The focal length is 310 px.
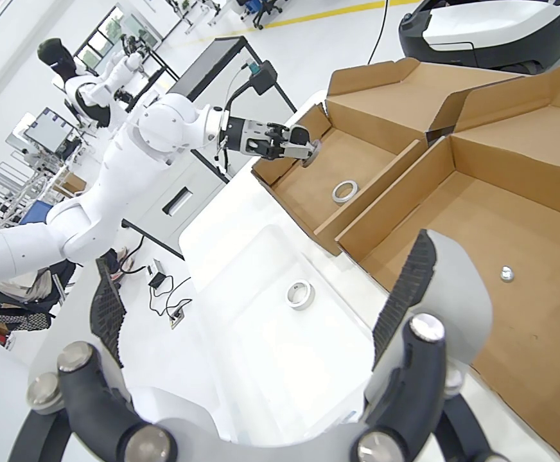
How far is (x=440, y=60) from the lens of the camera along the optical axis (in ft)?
4.637

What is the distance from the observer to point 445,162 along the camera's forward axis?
457mm

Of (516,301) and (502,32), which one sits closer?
(516,301)

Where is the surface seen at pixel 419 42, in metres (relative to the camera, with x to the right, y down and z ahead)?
(0.644, -0.885, 1.458)

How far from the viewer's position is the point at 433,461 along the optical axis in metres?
0.285

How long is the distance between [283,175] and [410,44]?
1252 millimetres

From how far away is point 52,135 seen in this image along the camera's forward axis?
4.893m

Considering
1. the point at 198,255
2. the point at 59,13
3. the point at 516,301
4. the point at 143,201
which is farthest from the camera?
the point at 59,13

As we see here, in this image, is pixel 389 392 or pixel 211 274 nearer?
pixel 389 392

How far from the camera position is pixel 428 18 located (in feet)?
4.757

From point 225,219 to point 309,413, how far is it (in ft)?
1.674

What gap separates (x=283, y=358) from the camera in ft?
1.513

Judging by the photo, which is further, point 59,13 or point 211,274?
point 59,13

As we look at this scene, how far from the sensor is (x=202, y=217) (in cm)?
86.2

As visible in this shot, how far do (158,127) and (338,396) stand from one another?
0.480m

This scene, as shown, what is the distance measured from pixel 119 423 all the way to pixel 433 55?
1.773 metres

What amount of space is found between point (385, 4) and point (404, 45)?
1.484m

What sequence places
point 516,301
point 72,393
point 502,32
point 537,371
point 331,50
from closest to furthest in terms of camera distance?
point 72,393 → point 537,371 → point 516,301 → point 502,32 → point 331,50

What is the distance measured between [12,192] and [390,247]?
670.2 cm

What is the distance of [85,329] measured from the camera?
0.270ft

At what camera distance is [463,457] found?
2.54 inches

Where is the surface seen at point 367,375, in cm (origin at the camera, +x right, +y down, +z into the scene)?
(10.6, 18.2, 37.8)

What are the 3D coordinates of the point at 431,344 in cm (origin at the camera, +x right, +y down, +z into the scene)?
(3.5, 2.7, 7.2)
